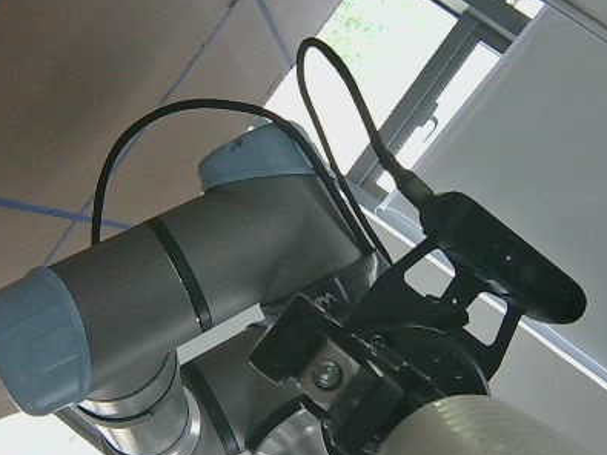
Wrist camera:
distant one of point x=281, y=432, point x=91, y=335 ... point x=281, y=432
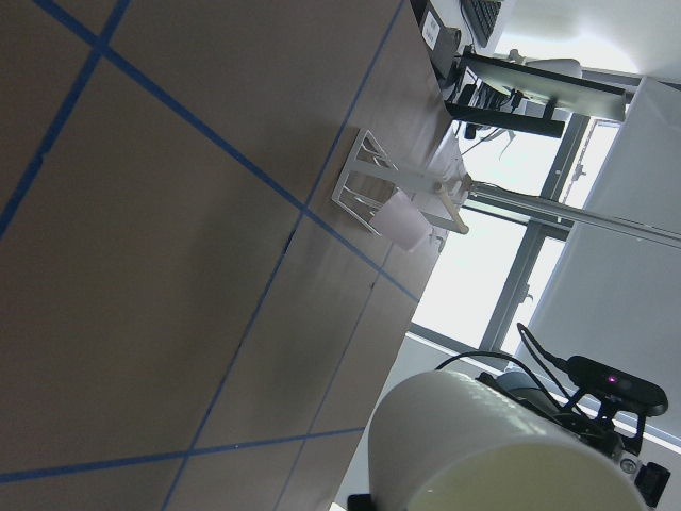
distant one of point x=210, y=201, point x=264, y=277 ... point x=264, y=277
